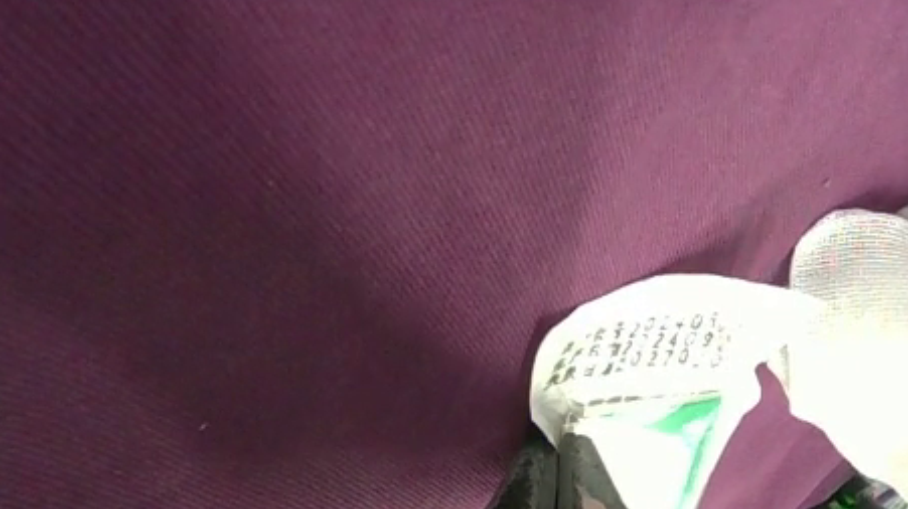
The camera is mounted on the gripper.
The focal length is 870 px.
Question: To grab the cloth at 194,139, do I steer left or right?
Answer: left

